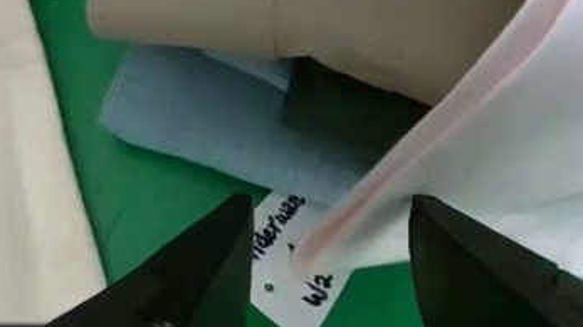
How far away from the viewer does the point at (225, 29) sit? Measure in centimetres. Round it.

12 centimetres.

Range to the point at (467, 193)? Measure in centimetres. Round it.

12 centimetres.

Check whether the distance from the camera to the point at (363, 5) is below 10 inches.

Yep.

